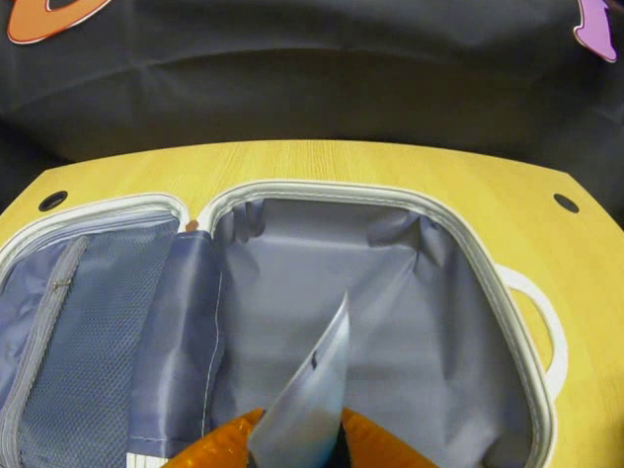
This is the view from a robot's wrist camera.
### Does the gap between the lens and the small white-rimmed suitcase at (365, 248) exceed 6.9 in?
A: Yes
B: No
A: Yes

### Depth reading at the white carry handle at (546, 328)?
A: 4.0 in
B: 40.0 in
C: 18.5 in
D: 8.6 in
D: 8.6 in

### From the camera, how far is the spot at (134, 82)?
A: 14.8 in
B: 2.4 in
C: 8.1 in
D: 4.4 in
A: 14.8 in

### I want to know how far the spot at (134, 148) is from the camera.
A: 18.4 in
B: 8.7 in
A: 18.4 in

### Guess how far the spot at (518, 81) is from the lens.
A: 60.0 in
B: 29.7 in
C: 14.7 in
C: 14.7 in

### How far does the spot at (488, 248) lie from the point of view of this shot?
A: 6.4 in
B: 3.4 in
C: 11.8 in
C: 11.8 in

### Work out how far the spot at (502, 453) is from the camera's viewpoint.
A: 15.1 in
B: 8.2 in
C: 4.5 in
C: 4.5 in

### depth of the spot at (437, 303)
A: 15.6 in
B: 5.0 in
C: 8.8 in
D: 2.8 in
C: 8.8 in

